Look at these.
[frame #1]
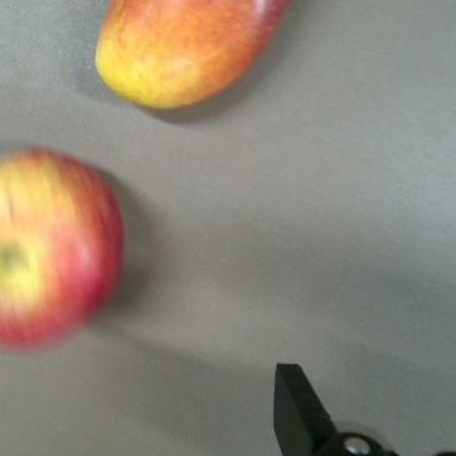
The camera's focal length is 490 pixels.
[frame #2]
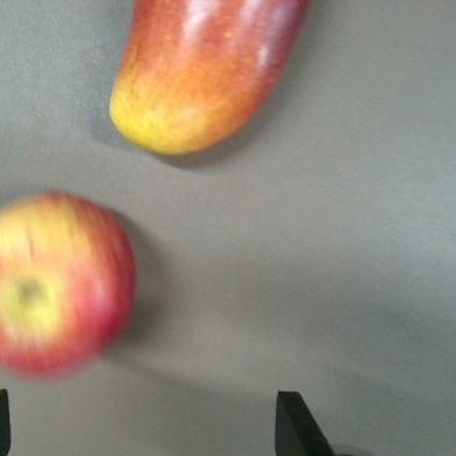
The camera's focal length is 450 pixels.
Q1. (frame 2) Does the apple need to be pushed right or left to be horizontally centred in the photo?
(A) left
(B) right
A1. B

